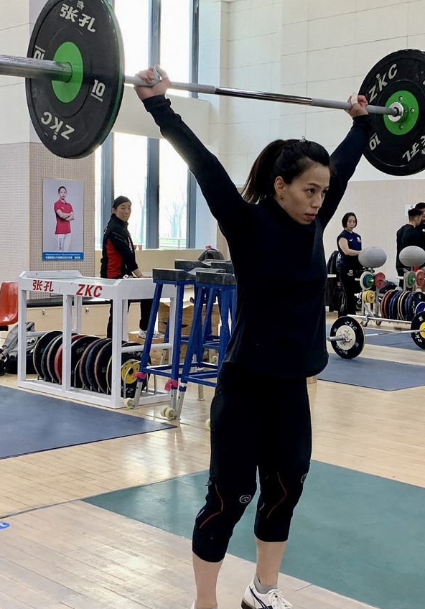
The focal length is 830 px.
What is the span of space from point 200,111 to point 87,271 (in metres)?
6.42

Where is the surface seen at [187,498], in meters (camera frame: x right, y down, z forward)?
(-0.10, 0.80, 3.41)

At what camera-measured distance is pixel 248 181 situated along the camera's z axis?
219 centimetres

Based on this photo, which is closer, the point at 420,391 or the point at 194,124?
the point at 420,391

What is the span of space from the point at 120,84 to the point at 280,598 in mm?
1529

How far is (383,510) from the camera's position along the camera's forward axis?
332cm

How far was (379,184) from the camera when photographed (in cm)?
1182

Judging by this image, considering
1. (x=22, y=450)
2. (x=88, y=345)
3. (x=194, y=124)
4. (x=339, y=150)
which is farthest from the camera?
(x=194, y=124)

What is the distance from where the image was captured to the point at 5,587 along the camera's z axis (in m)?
2.50

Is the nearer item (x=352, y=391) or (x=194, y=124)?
(x=352, y=391)

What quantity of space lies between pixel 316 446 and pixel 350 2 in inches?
369

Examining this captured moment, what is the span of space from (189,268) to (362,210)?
6.96 metres

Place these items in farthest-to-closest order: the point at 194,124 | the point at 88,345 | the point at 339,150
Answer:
the point at 194,124 → the point at 88,345 → the point at 339,150

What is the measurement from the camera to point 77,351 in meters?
5.60

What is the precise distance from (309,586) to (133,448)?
179cm

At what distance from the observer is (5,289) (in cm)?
656

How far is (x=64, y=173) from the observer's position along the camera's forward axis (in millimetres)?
8166

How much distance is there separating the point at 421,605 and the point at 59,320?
5934 millimetres

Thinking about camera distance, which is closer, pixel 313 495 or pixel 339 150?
pixel 339 150

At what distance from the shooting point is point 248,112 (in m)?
13.8

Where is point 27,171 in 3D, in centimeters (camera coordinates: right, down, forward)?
(-176, -126, 794)

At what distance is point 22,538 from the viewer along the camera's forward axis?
2916mm

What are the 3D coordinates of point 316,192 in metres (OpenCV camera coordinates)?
(0.26, -0.28, 2.07)
